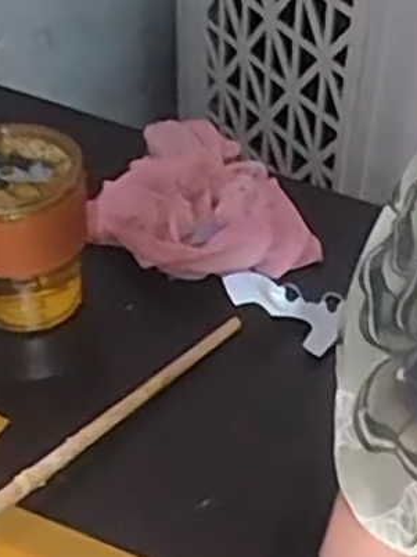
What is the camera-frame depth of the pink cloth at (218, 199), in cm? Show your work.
Edge pixels: (89, 240), (319, 240)
True size across the view ≈ 17.0 cm
Apparent size = 319 - 89 = 230 px
Focal length ≈ 910 px
Distance = focal length * true size / apparent size = 910 * 17.0 / 230 = 67.3 cm
